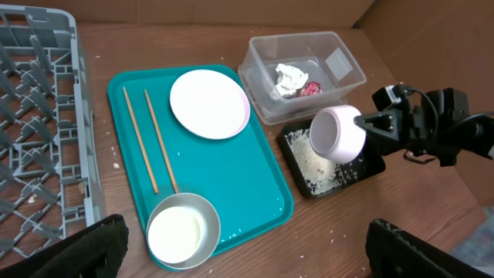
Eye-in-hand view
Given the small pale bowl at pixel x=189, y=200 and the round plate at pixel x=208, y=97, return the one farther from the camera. the round plate
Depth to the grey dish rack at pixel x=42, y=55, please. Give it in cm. around 45.3 cm
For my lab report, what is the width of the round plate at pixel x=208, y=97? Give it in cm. around 18.4 cm
